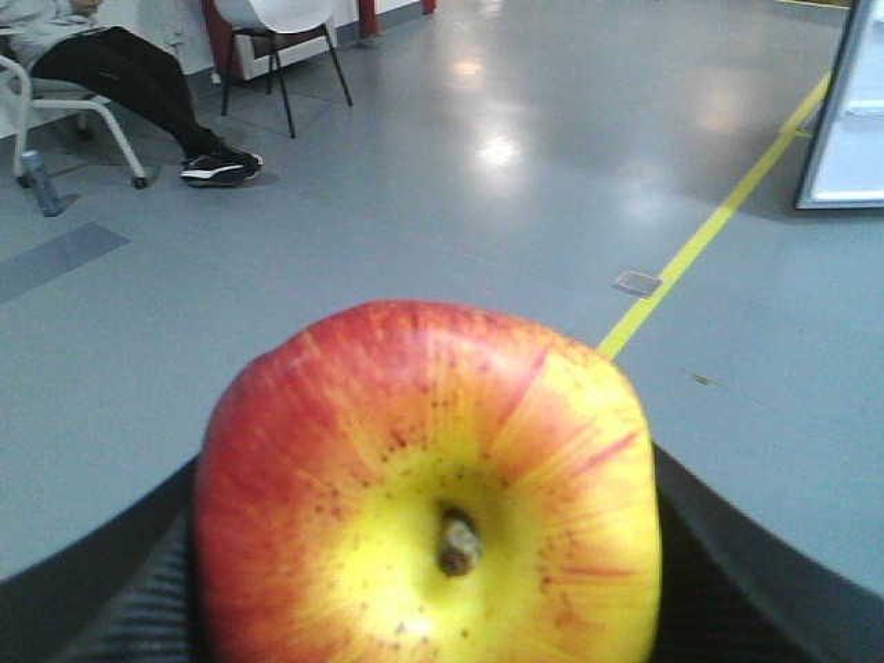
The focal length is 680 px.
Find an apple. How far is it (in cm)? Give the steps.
Location: (424, 489)
Opposite edges: (196, 481), (654, 481)
Span in the image = 654 - 196 = 458 px
True span ≈ 6.3 cm
Depth = focal length · true span / span in the image = 680 · 6.3 / 458 = 9.4 cm
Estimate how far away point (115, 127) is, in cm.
266.8
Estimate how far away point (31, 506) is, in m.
1.508
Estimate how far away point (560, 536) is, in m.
0.091
